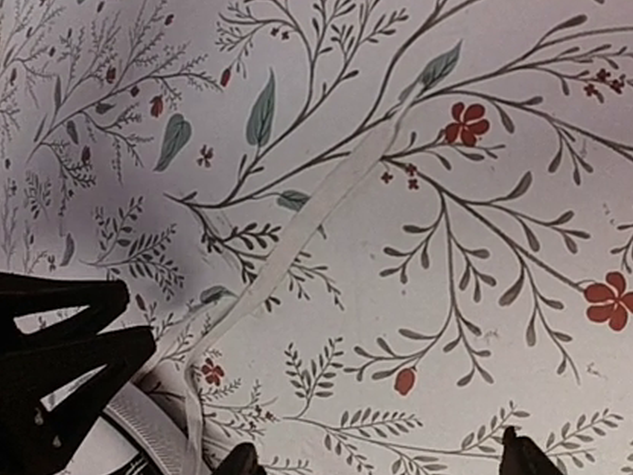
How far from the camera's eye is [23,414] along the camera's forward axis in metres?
0.171

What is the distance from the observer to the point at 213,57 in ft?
0.767

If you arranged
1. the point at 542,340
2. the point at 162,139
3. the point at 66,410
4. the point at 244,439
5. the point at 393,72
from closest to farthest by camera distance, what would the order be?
1. the point at 542,340
2. the point at 393,72
3. the point at 66,410
4. the point at 244,439
5. the point at 162,139

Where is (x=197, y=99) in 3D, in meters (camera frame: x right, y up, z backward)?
(-0.059, 0.065, -0.241)

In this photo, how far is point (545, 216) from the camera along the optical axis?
152 millimetres

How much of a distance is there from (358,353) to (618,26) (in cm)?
14.8

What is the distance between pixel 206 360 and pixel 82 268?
122 mm

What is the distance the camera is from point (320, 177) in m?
0.201

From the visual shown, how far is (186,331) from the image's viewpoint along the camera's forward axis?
25.2cm

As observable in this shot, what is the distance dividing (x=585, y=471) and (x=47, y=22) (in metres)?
0.433

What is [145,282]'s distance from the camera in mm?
271

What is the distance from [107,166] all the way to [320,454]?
0.198 metres

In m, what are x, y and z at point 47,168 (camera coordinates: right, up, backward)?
(-0.194, 0.046, -0.338)

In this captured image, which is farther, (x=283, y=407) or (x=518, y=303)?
(x=283, y=407)

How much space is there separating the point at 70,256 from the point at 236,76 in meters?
0.180

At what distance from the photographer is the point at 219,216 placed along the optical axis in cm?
23.4

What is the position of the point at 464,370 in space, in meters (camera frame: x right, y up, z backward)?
(0.050, -0.047, -0.171)

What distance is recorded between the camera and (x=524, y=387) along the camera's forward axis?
158mm

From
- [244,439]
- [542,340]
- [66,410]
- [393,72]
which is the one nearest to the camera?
[542,340]

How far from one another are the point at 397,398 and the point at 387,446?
0.072 feet

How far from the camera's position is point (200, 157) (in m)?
0.240

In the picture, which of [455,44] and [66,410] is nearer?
[455,44]

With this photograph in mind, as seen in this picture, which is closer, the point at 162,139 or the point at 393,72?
the point at 393,72
